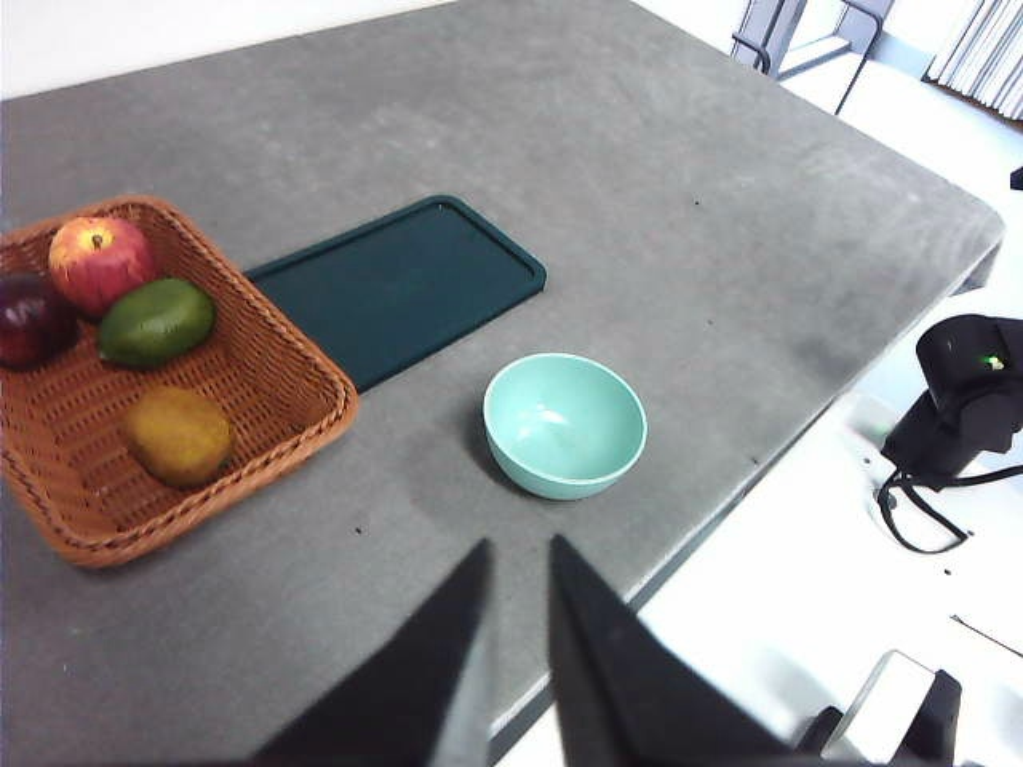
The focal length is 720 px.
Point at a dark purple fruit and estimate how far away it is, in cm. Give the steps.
Location: (27, 315)
Edge pixels: (39, 275), (39, 363)
Size in pixels = 363 - 275 = 88 px
True size ≈ 6.2 cm
Distance from the camera = focal length * true size / size in pixels = 720 * 6.2 / 88 = 50.7 cm
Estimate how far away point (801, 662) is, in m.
0.48
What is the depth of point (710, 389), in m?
0.64
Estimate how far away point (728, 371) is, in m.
0.66
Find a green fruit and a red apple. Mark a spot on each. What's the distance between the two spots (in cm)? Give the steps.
Green fruit: at (157, 321), depth ≈ 51.5 cm
Red apple: at (101, 262), depth ≈ 51.9 cm
Difference in the image plane ≈ 5.9 cm
Depth difference = 51.9 - 51.5 = 0.4 cm
Total distance = sqrt(difference in the image plane^2 + depth difference^2) = sqrt(5.9^2 + 0.4^2) = 5.9 cm
